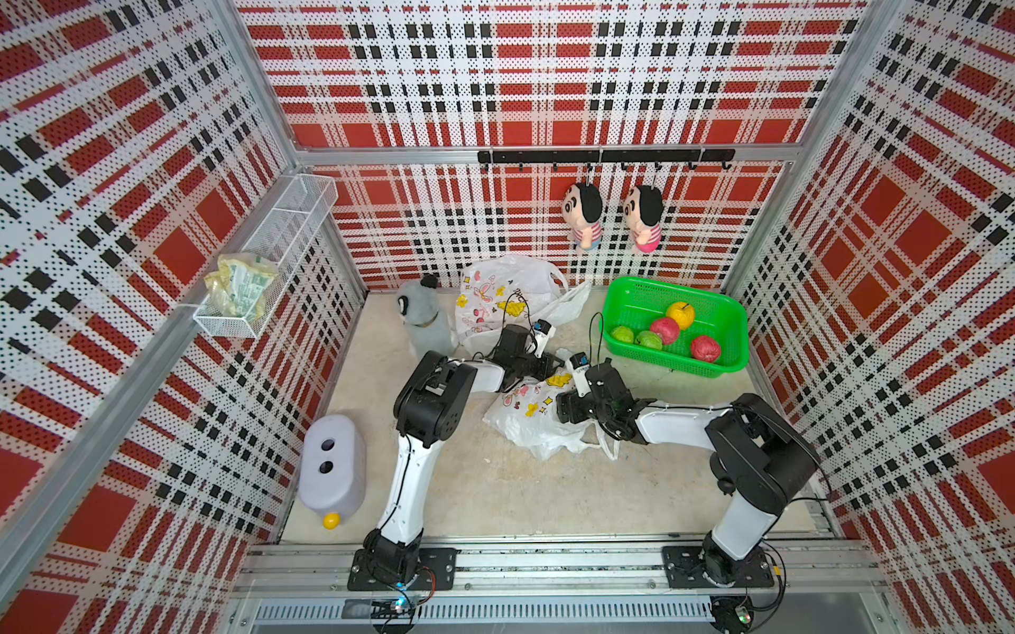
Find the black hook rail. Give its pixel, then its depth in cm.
(690, 158), 90.3 cm
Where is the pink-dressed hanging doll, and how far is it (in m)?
(643, 207), 0.940 m
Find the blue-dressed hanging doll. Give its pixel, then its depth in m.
(582, 204), 0.925 m
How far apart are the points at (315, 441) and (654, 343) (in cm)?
82.4
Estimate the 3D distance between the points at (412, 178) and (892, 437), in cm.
116.4
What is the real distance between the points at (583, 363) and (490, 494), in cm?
35.1
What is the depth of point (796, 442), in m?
0.498
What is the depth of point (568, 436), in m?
0.843
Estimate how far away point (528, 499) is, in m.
0.838
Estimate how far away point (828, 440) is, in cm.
87.3
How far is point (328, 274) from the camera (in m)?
1.101
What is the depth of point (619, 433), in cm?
71.4
